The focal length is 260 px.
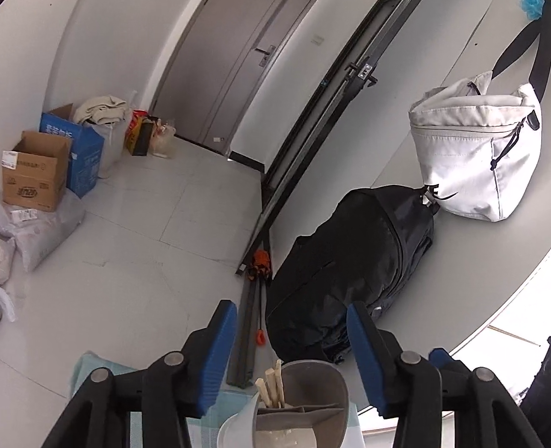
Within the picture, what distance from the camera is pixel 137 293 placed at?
0.836 meters

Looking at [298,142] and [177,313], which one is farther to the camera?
[298,142]

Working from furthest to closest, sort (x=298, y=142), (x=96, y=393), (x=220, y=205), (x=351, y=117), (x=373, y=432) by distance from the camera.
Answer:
(x=298, y=142)
(x=220, y=205)
(x=351, y=117)
(x=373, y=432)
(x=96, y=393)

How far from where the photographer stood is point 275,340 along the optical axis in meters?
0.588

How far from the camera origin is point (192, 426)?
0.836 ft

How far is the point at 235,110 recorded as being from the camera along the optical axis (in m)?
2.181

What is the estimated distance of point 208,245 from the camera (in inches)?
49.53

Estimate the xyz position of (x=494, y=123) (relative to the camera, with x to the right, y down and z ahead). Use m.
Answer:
(0.270, -0.134, 0.228)

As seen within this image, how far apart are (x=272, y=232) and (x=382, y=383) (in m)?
1.402

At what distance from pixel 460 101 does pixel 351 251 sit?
32.7 centimetres

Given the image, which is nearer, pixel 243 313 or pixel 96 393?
pixel 96 393

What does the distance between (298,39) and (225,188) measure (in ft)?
4.666

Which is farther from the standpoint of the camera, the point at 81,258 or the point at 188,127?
the point at 188,127

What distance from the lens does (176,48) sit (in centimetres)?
180.0

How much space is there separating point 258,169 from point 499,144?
2.320m

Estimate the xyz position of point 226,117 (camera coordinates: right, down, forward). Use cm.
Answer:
(-44.7, -96.3, 221.0)

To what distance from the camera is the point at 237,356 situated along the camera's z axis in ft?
2.678

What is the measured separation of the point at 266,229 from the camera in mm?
1076

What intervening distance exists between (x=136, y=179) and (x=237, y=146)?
3.868 ft

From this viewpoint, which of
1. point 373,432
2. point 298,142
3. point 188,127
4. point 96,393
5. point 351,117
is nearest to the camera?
point 96,393

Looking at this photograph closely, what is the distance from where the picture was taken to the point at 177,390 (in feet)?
0.222

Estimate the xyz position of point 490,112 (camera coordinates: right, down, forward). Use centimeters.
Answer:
(26.4, -14.7, 22.6)

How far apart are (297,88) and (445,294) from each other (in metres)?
2.131
